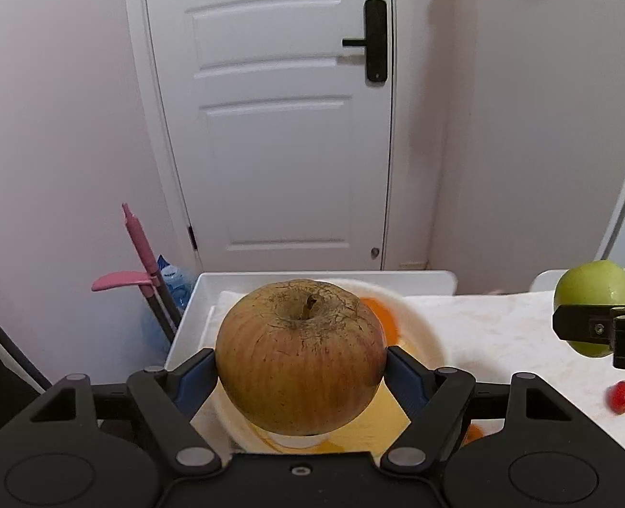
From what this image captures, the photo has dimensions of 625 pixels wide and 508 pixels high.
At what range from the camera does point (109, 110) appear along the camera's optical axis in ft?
2.795

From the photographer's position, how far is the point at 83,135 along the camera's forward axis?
0.745 metres

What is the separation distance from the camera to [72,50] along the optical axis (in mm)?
638

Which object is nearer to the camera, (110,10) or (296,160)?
(110,10)

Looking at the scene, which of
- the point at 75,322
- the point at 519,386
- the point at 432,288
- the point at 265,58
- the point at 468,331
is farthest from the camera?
the point at 265,58

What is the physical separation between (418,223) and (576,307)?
1241 mm

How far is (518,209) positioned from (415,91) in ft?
1.831

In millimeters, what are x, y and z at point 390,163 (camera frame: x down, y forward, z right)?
(-315, 1195, 270)

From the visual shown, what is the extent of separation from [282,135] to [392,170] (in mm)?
398

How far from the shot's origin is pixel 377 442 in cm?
24.5

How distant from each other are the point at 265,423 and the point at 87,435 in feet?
0.253

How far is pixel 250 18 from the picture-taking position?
907mm

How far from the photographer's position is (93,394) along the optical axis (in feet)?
0.264

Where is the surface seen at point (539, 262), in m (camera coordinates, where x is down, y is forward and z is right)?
(0.011, 0.608, 0.450)

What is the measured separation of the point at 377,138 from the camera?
1.143 meters

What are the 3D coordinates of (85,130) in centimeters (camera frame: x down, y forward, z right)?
(-32.9, 75.4, -58.5)

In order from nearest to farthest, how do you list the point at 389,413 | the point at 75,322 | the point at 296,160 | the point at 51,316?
the point at 389,413 → the point at 51,316 → the point at 75,322 → the point at 296,160

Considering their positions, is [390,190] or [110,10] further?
[390,190]

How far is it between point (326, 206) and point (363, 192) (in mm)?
145

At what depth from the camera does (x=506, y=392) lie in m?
0.086

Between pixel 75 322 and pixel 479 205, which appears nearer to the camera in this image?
pixel 75 322

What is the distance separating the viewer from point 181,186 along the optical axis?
4.125 feet

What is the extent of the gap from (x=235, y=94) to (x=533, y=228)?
3.071 feet
